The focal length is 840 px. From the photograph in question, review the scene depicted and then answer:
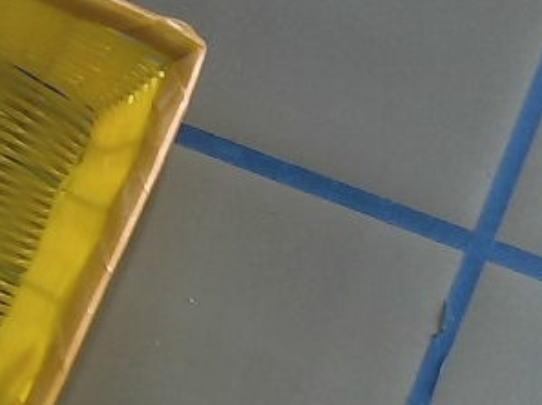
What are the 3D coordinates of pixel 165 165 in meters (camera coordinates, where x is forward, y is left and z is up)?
(0.377, 0.048, 0.017)

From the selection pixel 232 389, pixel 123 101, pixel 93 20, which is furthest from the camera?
pixel 232 389

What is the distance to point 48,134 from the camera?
1.203ft

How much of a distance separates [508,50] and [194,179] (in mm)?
153

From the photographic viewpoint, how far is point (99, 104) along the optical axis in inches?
14.12

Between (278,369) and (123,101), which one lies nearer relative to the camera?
(123,101)

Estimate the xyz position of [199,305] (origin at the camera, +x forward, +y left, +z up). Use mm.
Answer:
(375, 32, -46)

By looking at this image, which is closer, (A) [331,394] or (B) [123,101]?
(B) [123,101]

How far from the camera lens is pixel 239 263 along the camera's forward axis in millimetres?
378

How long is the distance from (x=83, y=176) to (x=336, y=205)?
11.4 centimetres

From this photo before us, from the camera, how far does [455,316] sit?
0.387 meters

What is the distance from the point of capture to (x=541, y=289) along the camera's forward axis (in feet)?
1.286

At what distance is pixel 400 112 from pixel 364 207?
0.046 metres

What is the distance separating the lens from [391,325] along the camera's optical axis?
0.384 m

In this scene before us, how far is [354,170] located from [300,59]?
0.184 ft

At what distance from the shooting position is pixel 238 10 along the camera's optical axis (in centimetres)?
38.5

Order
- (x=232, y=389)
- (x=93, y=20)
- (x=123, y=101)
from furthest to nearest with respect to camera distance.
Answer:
(x=232, y=389)
(x=123, y=101)
(x=93, y=20)

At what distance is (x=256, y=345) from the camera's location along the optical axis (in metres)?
0.377

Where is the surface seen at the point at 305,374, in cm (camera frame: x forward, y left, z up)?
(37.9, -1.5, -7.7)

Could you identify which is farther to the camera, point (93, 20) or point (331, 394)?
point (331, 394)

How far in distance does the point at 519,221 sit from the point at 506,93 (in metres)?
0.058

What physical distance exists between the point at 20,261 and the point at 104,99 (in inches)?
3.20

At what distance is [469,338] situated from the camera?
388 millimetres
